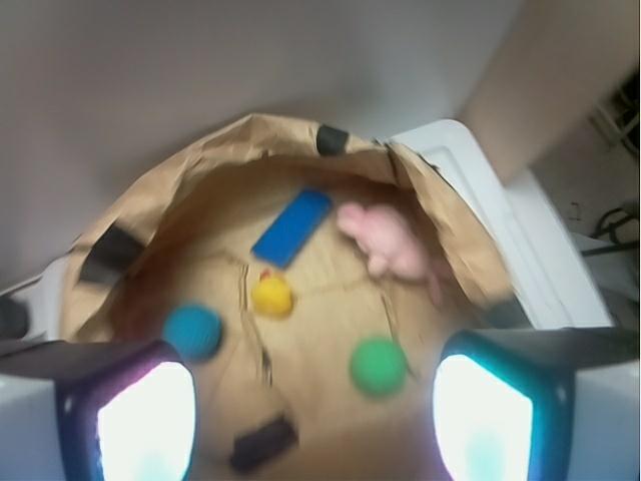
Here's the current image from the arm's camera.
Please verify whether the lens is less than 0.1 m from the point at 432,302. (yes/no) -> no
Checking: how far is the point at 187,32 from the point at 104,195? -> The 3D distance between the point at 187,32 and the point at 104,195 comes to 0.141 m.
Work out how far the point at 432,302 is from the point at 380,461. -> The direct distance between the point at 432,302 and the point at 380,461 works out to 0.125 m.
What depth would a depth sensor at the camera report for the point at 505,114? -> The range from the camera to the point at 505,114 is 0.242 m.
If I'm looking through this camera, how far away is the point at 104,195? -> Looking through the camera, the point at 104,195 is about 0.237 m away.
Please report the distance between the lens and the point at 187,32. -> The estimated depth of the point at 187,32 from the camera is 0.151 m.
